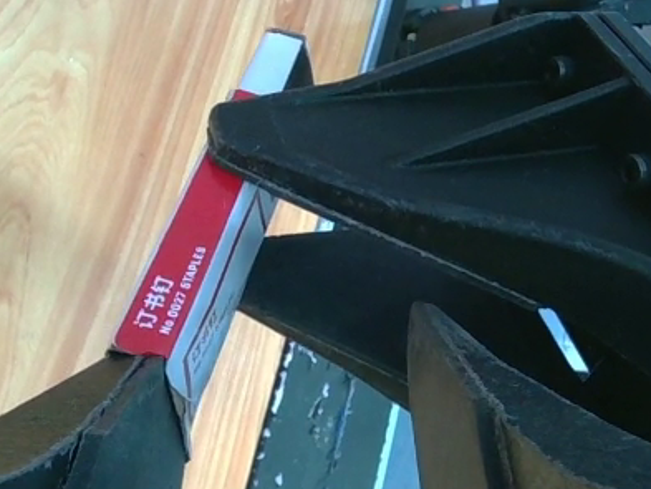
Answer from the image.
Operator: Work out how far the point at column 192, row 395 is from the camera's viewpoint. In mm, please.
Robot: 135mm
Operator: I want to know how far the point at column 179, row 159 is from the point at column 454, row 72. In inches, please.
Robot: 6.9in
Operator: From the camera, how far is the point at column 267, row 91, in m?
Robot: 0.157m
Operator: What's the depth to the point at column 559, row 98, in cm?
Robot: 15.1cm
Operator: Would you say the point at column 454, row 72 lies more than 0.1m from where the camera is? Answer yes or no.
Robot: yes
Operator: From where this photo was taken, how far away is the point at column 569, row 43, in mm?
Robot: 148mm
